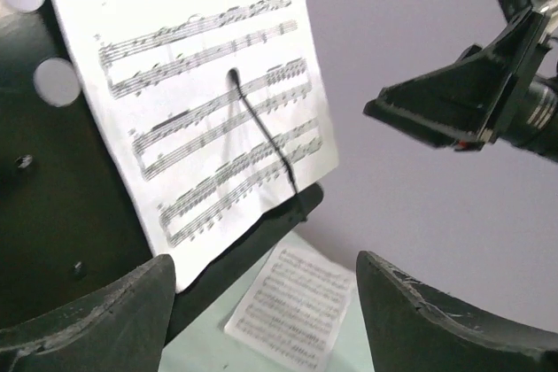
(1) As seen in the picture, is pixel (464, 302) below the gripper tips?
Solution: Yes.
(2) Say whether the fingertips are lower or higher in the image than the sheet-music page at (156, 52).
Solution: Lower.
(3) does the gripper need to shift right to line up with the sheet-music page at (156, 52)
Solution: No.
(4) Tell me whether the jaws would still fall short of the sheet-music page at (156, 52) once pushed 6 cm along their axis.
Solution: Yes.
